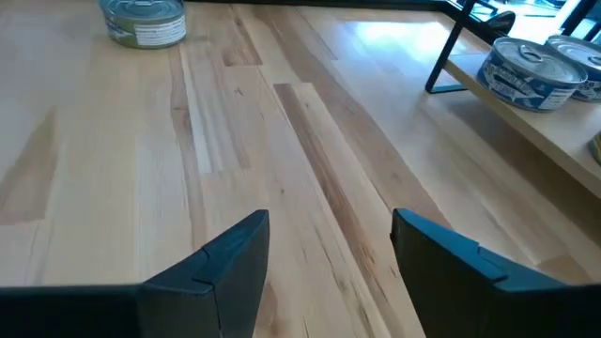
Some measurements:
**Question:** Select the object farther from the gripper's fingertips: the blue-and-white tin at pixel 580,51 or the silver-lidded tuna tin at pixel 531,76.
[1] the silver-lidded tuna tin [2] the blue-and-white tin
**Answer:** 2

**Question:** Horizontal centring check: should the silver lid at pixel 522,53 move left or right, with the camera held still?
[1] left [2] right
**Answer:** 1

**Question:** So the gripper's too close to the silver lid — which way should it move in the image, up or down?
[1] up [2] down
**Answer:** 2

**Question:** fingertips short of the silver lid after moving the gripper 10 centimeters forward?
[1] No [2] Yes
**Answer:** 2

